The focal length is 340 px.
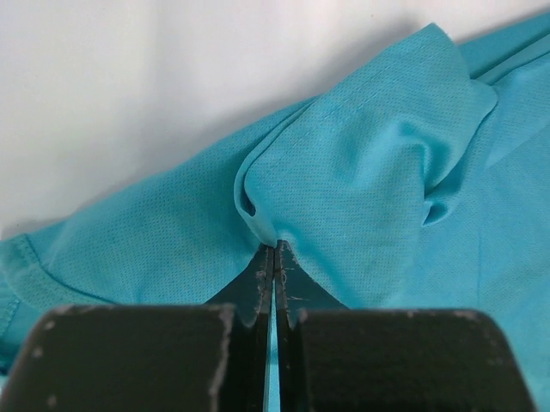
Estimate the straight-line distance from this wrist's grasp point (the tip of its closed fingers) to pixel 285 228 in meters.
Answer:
0.017

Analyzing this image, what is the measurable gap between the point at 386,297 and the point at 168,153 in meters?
0.133

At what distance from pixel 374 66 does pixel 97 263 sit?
0.484 ft

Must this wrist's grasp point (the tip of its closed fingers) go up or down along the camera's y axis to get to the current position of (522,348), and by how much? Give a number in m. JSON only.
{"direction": "down", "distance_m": 0.083}

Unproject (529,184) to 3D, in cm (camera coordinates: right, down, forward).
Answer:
(15.2, -1.4, 20.0)

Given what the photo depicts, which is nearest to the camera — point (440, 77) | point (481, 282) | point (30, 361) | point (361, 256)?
point (30, 361)

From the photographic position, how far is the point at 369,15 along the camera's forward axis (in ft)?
0.533

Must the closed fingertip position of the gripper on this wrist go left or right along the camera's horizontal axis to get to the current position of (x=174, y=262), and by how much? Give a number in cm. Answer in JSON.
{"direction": "left", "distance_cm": 4.6}

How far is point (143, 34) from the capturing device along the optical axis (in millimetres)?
151

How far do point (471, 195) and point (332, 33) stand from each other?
12.1 cm

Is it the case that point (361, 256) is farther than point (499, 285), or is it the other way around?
point (499, 285)

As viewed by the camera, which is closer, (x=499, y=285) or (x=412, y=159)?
(x=412, y=159)

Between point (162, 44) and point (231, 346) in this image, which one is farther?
point (162, 44)

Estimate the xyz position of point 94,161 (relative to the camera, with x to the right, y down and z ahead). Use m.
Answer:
(-0.089, -0.023, 0.162)

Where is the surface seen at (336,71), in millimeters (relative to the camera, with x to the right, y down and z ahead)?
(29, -69, 168)

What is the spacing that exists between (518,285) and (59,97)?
0.288m

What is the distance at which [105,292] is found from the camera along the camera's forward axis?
14.8 centimetres

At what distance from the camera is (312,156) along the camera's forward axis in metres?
0.155

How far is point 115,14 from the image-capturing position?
0.147 meters

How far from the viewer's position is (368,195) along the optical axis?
165 millimetres

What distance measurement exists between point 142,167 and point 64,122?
4.0 cm

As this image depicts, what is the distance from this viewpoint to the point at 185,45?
15.5cm

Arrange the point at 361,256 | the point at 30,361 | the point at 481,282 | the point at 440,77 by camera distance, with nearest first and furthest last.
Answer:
the point at 30,361, the point at 440,77, the point at 361,256, the point at 481,282

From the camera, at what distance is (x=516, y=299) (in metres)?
0.224

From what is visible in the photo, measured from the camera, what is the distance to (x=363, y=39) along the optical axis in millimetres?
165

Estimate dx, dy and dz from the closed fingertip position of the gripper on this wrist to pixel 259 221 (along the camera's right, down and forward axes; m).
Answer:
(-0.006, -0.012, 0.006)

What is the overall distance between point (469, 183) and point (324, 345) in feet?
0.542
